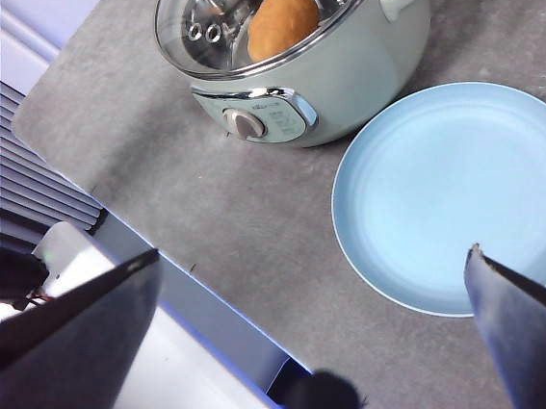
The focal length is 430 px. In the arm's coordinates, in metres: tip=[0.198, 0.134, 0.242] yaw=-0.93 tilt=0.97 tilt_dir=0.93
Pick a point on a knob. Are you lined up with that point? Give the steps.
Knob: at (243, 124)
Where the gripper would land if it went straight down: (432, 366)
Error right in the picture ≈ -0.127 m
Error up in the picture ≈ 0.191 m
Picture right, in the arm's axes = (cos(yaw), sin(yaw)) = (cos(-0.93), sin(-0.93)) = (0.598, -0.802)
Picture up, in the arm's axes = (-sin(yaw), cos(yaw)) = (0.802, 0.598)
Move = error right × picture right + error up × picture up = -0.127 × (0.598, -0.802) + 0.191 × (0.802, 0.598) = (0.077, 0.216) m
New position = tip + move = (0.198, 0.134) + (0.077, 0.216) = (0.275, 0.350) m
Length of the move = √(0.077² + 0.216²) = 0.229 m
Lined up (within 0.02 m)? 0.229 ≥ 0.02, so no
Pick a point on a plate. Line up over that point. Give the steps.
Plate: at (463, 164)
Where the gripper would land if it went straight down: (432, 366)
Error right in the picture ≈ 0.049 m
Error up in the picture ≈ 0.156 m
Picture right, in the arm's axes = (cos(yaw), sin(yaw)) = (cos(-0.93), sin(-0.93)) = (0.598, -0.802)
Picture up, in the arm's axes = (-sin(yaw), cos(yaw)) = (0.802, 0.598)
Move = error right × picture right + error up × picture up = 0.049 × (0.598, -0.802) + 0.156 × (0.802, 0.598) = (0.154, 0.054) m
New position = tip + move = (0.198, 0.134) + (0.154, 0.054) = (0.352, 0.188) m
Length of the move = √(0.154² + 0.054²) = 0.163 m
Lined up already (within 0.02 m)? 0.163 ≥ 0.02, so no
